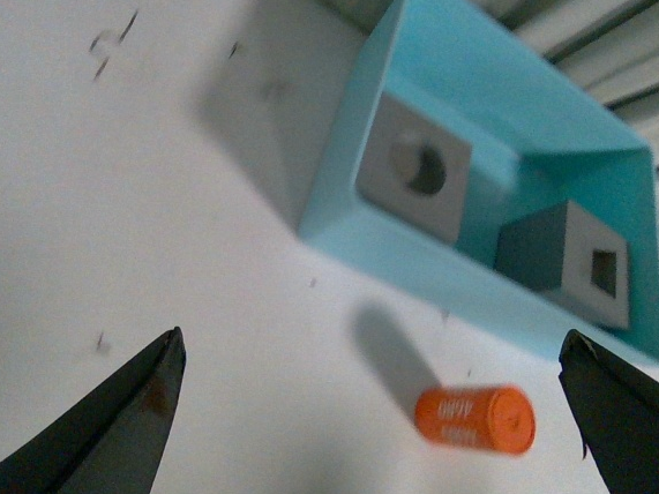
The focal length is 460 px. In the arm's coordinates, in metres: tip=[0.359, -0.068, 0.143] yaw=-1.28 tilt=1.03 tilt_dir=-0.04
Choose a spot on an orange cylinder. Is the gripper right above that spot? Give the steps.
Orange cylinder: at (492, 418)
Where the gripper would land: (151, 401)
Error right in the image ≈ 0.199 m
Error up in the image ≈ -0.006 m
Image right, in the arm's axes = (cos(yaw), sin(yaw)) = (cos(-1.28), sin(-1.28)) = (0.287, -0.958)
Image up, in the arm's axes = (-sin(yaw), cos(yaw)) = (0.958, 0.287)
Move = error right · image right + error up · image up = 0.199 · (0.287, -0.958) + (-0.006) · (0.958, 0.287) = (0.051, -0.192) m
Goal = tip + move = (0.359, -0.068) + (0.051, -0.192) = (0.410, -0.260) m
Length of the move = √(0.051² + (-0.192)²) = 0.199 m
Lined up (within 0.02 m)? 0.199 ≥ 0.02, so no
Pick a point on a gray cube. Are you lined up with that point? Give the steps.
Gray cube: at (559, 251)
Where the gripper would land: (151, 401)
Error right in the image ≈ 0.288 m
Error up in the image ≈ 0.128 m
Image right, in the arm's axes = (cos(yaw), sin(yaw)) = (cos(-1.28), sin(-1.28)) = (0.287, -0.958)
Image up, in the arm's axes = (-sin(yaw), cos(yaw)) = (0.958, 0.287)
Move = error right · image right + error up · image up = 0.288 · (0.287, -0.958) + 0.128 · (0.958, 0.287) = (0.205, -0.239) m
Goal = tip + move = (0.359, -0.068) + (0.205, -0.239) = (0.564, -0.307) m
Length of the move = √(0.205² + (-0.239)²) = 0.315 m
Lined up (within 0.02 m)? 0.315 ≥ 0.02, so no
